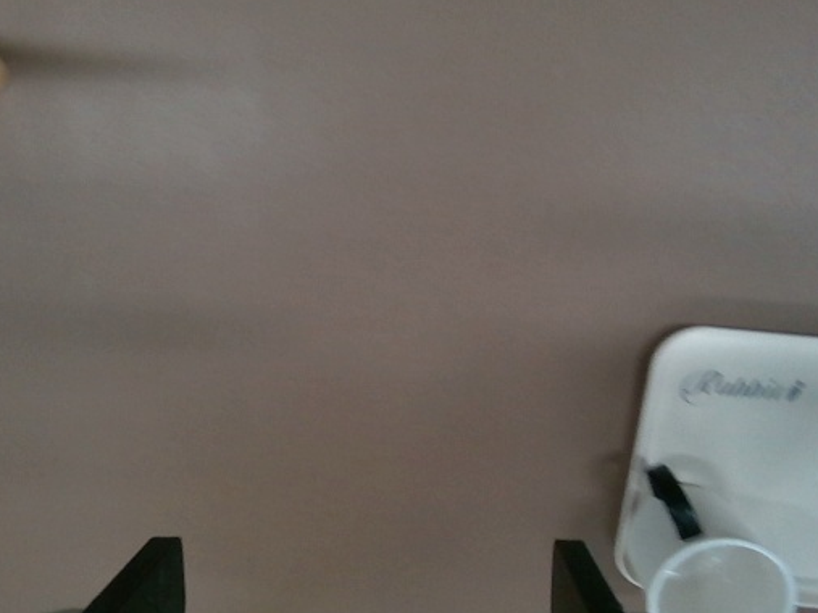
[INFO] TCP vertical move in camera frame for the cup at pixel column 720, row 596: down
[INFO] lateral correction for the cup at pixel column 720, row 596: 246 mm to the right
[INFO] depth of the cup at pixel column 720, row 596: 468 mm
